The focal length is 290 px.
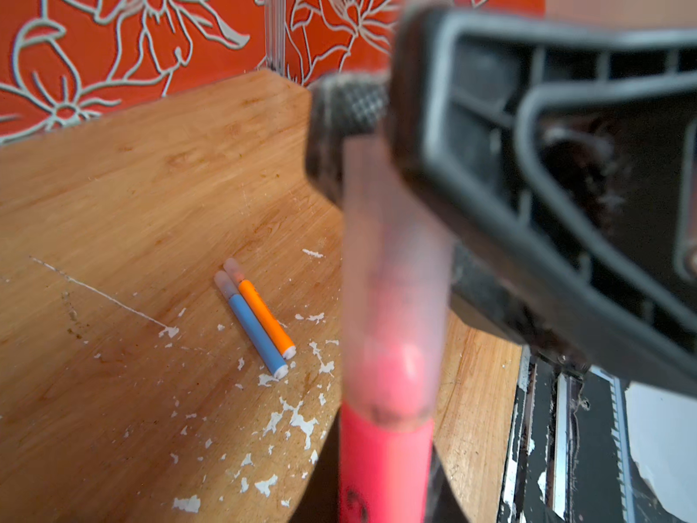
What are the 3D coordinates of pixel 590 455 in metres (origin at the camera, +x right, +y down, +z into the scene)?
(0.260, 0.195, 0.301)

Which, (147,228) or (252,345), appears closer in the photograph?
(252,345)

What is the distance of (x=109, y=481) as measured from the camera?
9.42 inches

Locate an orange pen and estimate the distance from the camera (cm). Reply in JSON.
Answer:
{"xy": [265, 317], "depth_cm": 32.1}

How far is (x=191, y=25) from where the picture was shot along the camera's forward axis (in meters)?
0.57

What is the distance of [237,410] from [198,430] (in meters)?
0.03

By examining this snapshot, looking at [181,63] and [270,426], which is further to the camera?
[181,63]

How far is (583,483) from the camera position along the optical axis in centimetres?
28.5

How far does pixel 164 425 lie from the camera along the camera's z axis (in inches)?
10.41

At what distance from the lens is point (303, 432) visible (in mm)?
276

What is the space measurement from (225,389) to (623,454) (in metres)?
0.43

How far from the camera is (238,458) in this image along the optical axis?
258 mm

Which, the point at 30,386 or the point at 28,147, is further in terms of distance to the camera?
the point at 28,147

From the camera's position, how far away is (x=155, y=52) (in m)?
0.54

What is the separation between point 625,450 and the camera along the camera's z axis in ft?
1.02

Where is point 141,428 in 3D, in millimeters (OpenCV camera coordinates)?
(-170, 128, 261)

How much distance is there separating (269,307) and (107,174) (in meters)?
0.30

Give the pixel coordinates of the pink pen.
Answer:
(384,462)

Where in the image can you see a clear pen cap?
(393, 271)

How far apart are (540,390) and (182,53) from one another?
31.24 inches
